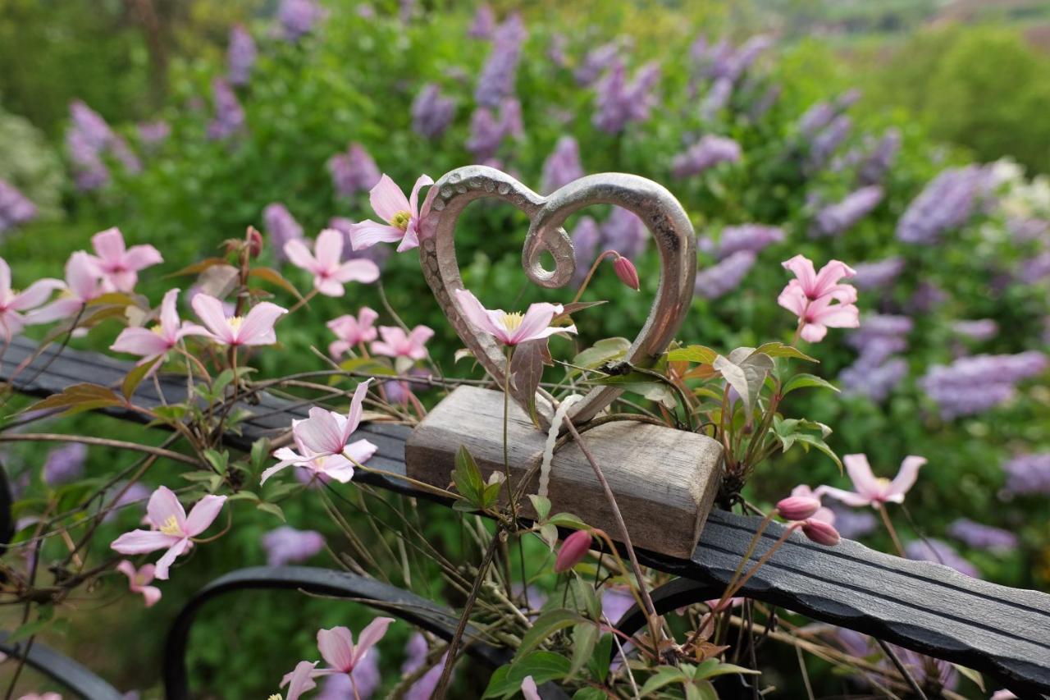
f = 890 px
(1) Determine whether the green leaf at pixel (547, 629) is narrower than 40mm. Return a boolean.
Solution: True
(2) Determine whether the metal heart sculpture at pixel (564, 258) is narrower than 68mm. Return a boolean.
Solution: False
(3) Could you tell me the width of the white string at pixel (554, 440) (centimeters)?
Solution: Around 0.4cm.
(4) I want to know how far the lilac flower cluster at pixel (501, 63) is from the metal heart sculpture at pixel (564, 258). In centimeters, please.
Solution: Around 97.7cm.
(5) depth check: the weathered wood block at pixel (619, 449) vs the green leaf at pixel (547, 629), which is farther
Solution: The weathered wood block.
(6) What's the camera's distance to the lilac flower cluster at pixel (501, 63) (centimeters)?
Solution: Around 129.9cm.
